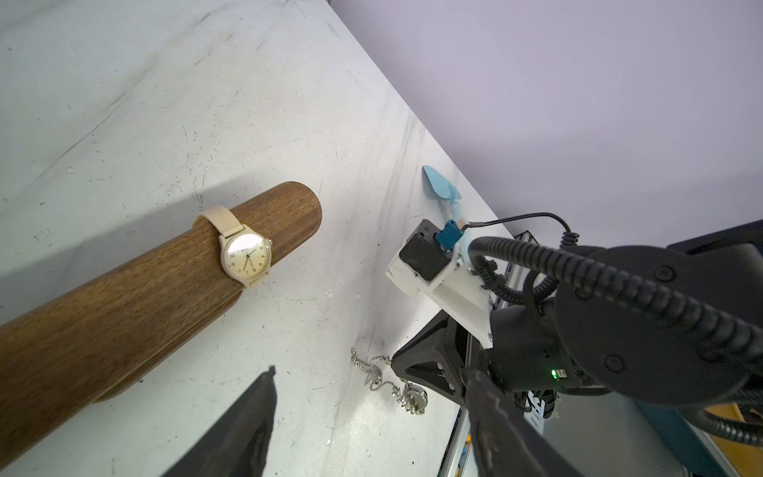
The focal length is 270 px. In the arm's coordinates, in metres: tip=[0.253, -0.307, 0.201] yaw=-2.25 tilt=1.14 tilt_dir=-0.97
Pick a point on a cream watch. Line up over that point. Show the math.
Cream watch: at (246, 258)
Where the gripper would land: (262, 409)
Gap right in the image ≈ -0.047 m
Gap up in the image ≈ 0.079 m
Image right, in the arm's axes = (cos(yaw), sin(yaw)) = (cos(-2.25), sin(-2.25)) = (-0.628, -0.778)
Image up, in the arm's axes = (-sin(yaw), cos(yaw)) = (0.778, -0.628)
Move = gap right × image right + gap up × image up = -0.047 × (-0.628, -0.778) + 0.079 × (0.778, -0.628) = (0.091, -0.013) m
Target = tip + move = (0.253, -0.307) + (0.091, -0.013) = (0.344, -0.320) m
Distance to move = √(0.091² + (-0.013)²) = 0.092 m
Lined up to begin with (within 0.02 m)? 0.092 ≥ 0.02, so no
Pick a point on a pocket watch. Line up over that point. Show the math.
Pocket watch: at (413, 398)
Where the gripper would land: (262, 409)
Gap right in the image ≈ 0.148 m
Gap up in the image ≈ 0.011 m
Image right, in the arm's axes = (cos(yaw), sin(yaw)) = (cos(-2.25), sin(-2.25)) = (-0.628, -0.778)
Image up, in the arm's axes = (-sin(yaw), cos(yaw)) = (0.778, -0.628)
Move = gap right × image right + gap up × image up = 0.148 × (-0.628, -0.778) + 0.011 × (0.778, -0.628) = (-0.084, -0.122) m
Target = tip + move = (0.253, -0.307) + (-0.084, -0.122) = (0.169, -0.429) m
Distance to move = √((-0.084)² + (-0.122)²) = 0.148 m
Lined up to begin with (within 0.02 m)? 0.148 ≥ 0.02, so no
